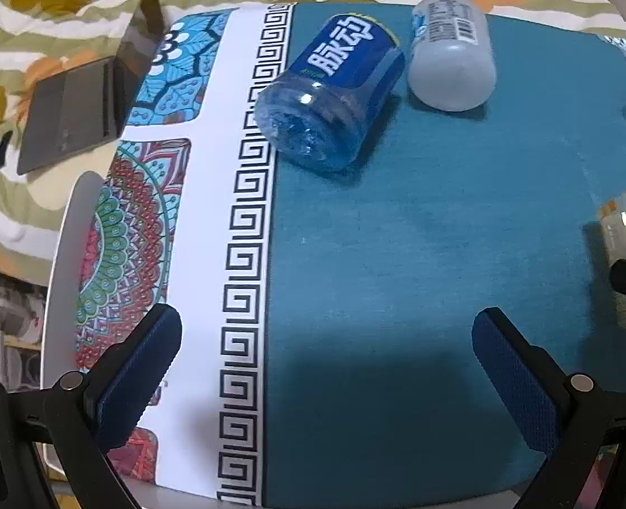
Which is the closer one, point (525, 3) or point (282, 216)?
point (282, 216)

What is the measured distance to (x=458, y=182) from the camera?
7.94 inches

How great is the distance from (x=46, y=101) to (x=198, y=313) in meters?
0.650

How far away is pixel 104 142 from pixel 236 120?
0.389m

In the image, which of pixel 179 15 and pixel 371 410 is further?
pixel 179 15

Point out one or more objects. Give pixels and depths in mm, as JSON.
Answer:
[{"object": "blue cup", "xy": [332, 90], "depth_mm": 158}, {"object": "round table", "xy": [63, 258], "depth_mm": 174}, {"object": "frosted white cup", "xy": [452, 54], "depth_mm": 168}, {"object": "grey laptop", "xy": [85, 107], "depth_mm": 500}]

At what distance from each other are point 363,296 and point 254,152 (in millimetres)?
117

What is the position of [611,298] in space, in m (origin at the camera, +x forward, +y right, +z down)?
(0.169, 0.201, 0.039)

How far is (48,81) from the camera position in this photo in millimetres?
515

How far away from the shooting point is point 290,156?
20.4 cm

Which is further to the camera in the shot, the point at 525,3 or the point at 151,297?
the point at 525,3

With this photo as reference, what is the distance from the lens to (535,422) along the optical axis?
0.068m

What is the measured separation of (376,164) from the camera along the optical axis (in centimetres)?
21.0

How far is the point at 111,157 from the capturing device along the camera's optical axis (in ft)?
1.533

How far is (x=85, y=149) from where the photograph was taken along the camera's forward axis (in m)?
0.464

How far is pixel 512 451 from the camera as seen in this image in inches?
6.02

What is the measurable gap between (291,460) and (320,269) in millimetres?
111

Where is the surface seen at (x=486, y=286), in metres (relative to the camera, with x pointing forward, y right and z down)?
(0.183, 0.100, 0.021)
